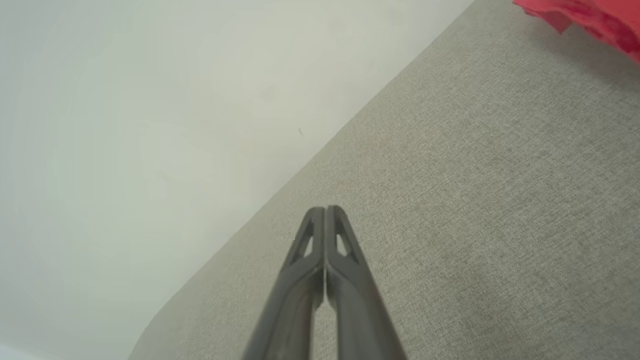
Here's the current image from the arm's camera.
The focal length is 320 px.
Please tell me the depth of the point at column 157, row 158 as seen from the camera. Around 64.4 centimeters.
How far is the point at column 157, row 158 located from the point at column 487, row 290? Around 63.8 centimeters.
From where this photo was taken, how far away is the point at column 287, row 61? Around 57.7 centimeters.
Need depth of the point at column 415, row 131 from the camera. Around 32.9 centimeters.
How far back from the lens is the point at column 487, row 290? Around 17.1 centimeters.
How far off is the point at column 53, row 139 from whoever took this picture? Around 62.2 centimeters.
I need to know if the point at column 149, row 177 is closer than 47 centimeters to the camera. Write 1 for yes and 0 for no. 0
